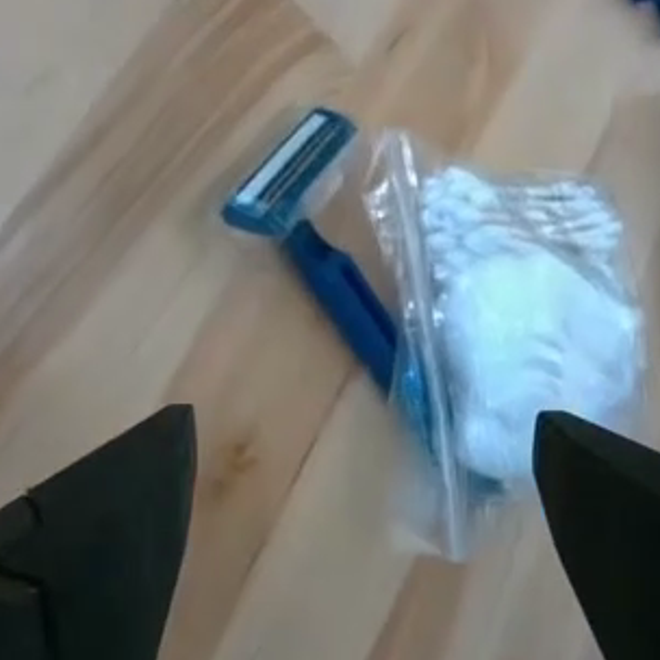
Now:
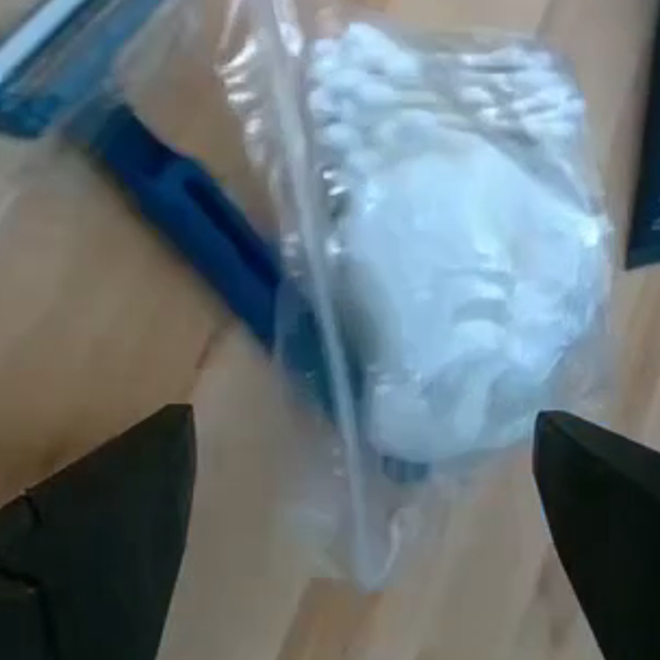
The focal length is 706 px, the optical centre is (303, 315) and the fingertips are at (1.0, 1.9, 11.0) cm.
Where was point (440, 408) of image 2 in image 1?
[509, 435]
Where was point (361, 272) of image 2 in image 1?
[455, 332]
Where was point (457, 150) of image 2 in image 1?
[522, 254]
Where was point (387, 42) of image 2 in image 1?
[473, 179]
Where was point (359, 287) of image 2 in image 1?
[453, 342]
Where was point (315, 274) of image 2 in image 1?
[424, 331]
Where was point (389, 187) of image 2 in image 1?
[474, 276]
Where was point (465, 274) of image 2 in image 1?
[528, 340]
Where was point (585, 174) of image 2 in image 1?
[621, 276]
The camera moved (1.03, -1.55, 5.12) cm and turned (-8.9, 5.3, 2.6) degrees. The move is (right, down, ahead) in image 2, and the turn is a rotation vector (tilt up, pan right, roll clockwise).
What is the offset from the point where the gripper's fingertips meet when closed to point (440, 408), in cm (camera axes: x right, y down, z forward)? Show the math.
In image 1: (509, 435)
Lens distortion: small
With the camera's turn undone = (509, 435) rotated by (8.9, -5.3, -2.6) degrees = (440, 315)
Parallax in y = 315 - 408 = -93 px
Pixels from centre = 315 - 315 = 0 px
Depth = (focal length · move down - pixels from centre · move ahead) / parallax = (706 · (-1.55) - 0 · 5.12) / (-93) = (-1094.3 - 0) / (-93) = -1094.3 / (-93) = 11.8 cm
Right of the camera = (x - centre x) · depth / focal length = (440 - 303) · 11.8 / 706 = 2.3 cm
Down from the camera = (y - centre y) · depth / focal length = (408 - 315) · 11.8 / 706 = 1.6 cm
Offset = (right, down, depth) - fingertips = (2.3, 1.6, 11.8) - (1.0, 1.9, 11.0) = (1.3, -0.3, 0.8) cm
Between the fingers? maybe
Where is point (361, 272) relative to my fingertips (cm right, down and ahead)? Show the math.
In image 1: (455, 332)
Lens distortion: small
With the camera's turn undone = (455, 332) rotated by (8.9, -5.3, -2.6) degrees = (387, 217)
Parallax in y = 217 - 272 = -55 px
Pixels from centre = 217 - 315 = -98 px
Depth = (focal length · move down - pixels from centre · move ahead) / parallax = (706 · (-1.55) - (-98) · 5.12) / (-55) = (-1094.3 - (-501.76)) / (-55) = -592.54 / (-55) = 10.8 cm
Right of the camera = (x - centre x) · depth / focal length = (361 - 303) · 10.8 / 706 = 0.9 cm
Down from the camera = (y - centre y) · depth / focal length = (272 - 315) · 10.8 / 706 = -0.7 cm
Offset = (right, down, depth) - fingertips = (0.9, -0.7, 10.8) - (1.0, 1.9, 11.0) = (-0.1, -2.6, -0.2) cm
Between the fingers? no
